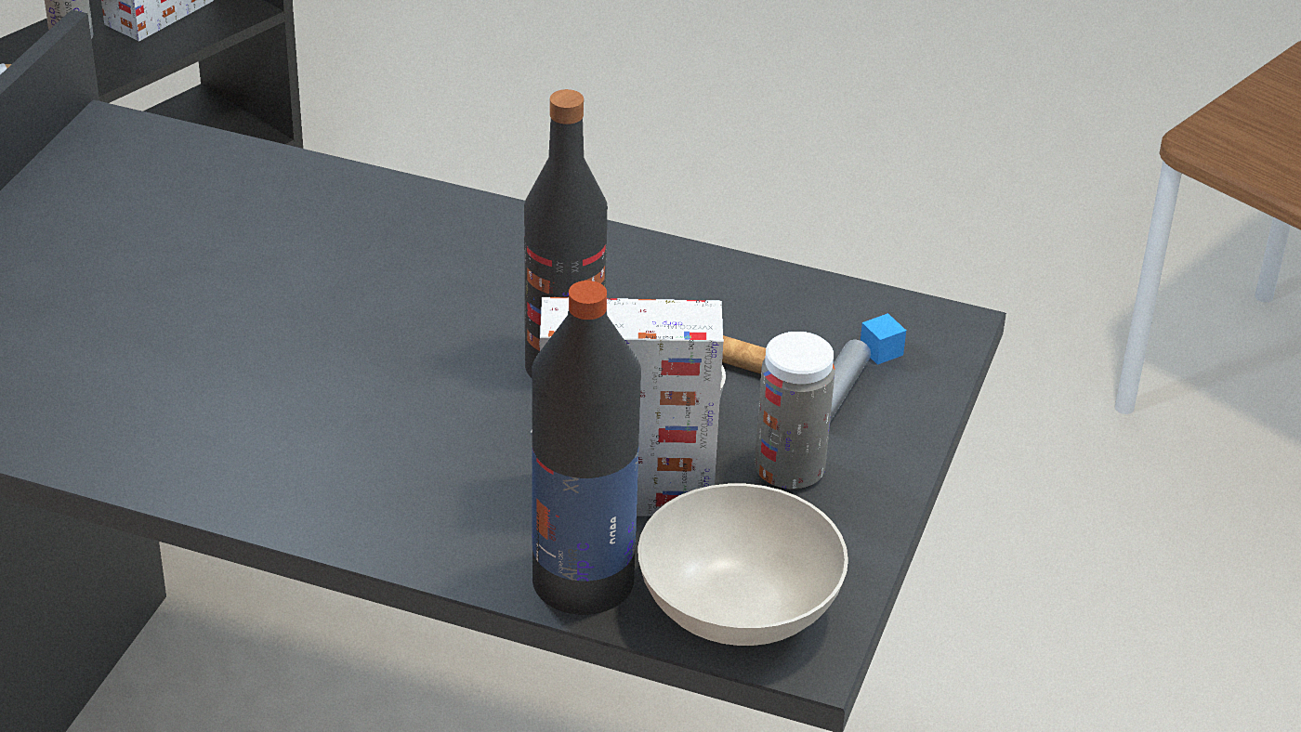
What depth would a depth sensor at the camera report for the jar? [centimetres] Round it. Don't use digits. Two hundred eleven centimetres.
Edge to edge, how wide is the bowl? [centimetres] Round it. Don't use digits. Seventeen centimetres.
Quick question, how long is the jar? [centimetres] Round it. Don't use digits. Fifteen centimetres.
